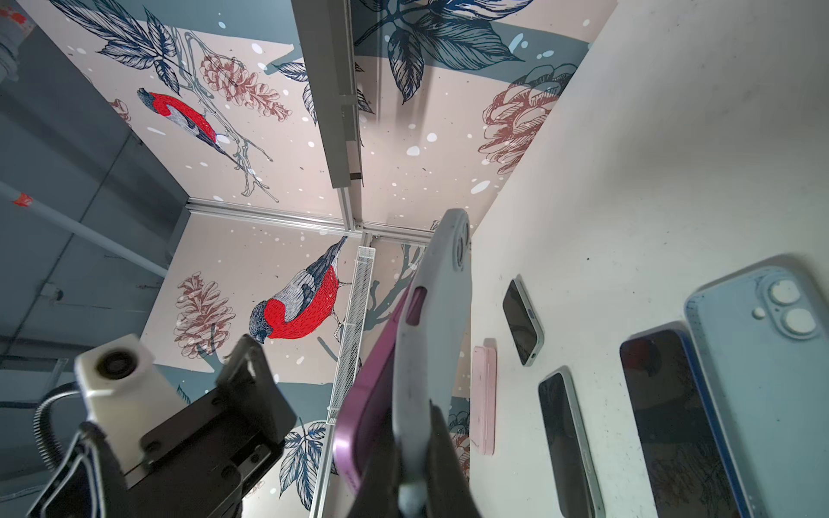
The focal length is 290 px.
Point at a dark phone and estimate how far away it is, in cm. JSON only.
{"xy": [525, 337], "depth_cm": 50.4}
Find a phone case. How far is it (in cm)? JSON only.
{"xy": [485, 355], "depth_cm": 65.0}
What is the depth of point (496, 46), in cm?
47.0
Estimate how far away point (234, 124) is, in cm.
67.6
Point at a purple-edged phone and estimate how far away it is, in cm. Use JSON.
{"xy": [367, 403], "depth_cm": 8.8}
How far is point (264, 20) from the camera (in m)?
0.477
